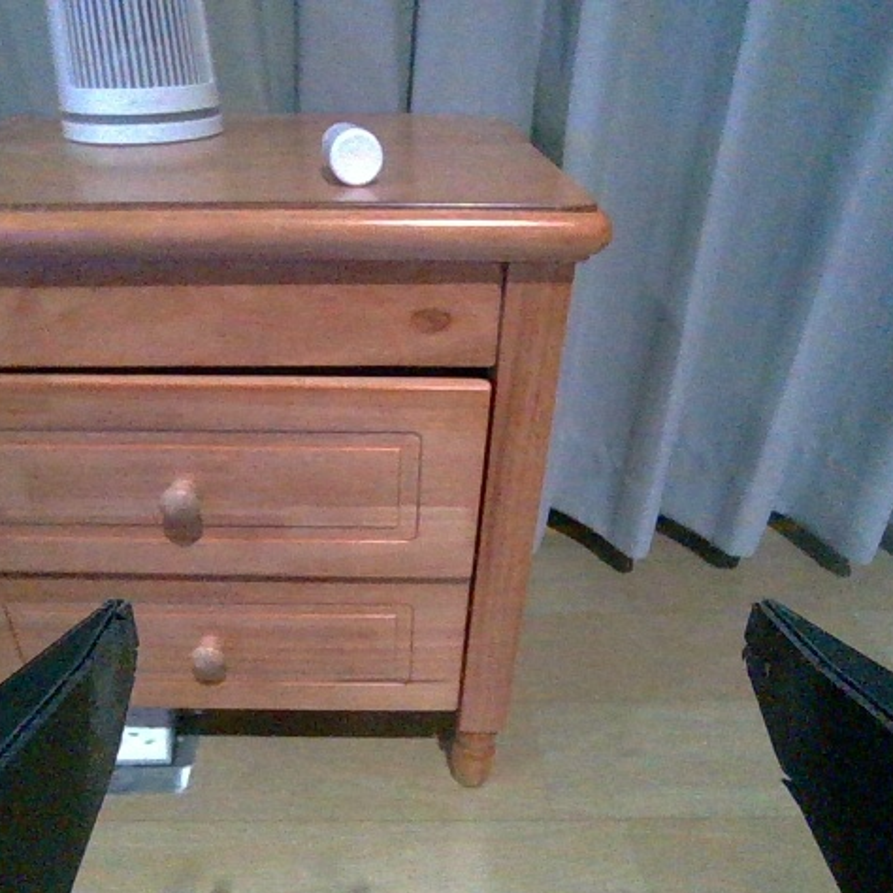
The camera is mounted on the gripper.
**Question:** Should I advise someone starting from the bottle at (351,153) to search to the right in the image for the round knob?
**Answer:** no

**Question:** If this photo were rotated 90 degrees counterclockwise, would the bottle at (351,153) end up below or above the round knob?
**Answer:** above

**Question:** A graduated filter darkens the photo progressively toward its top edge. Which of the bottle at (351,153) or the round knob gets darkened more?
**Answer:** the bottle

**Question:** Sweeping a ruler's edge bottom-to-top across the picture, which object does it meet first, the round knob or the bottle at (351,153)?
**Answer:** the round knob

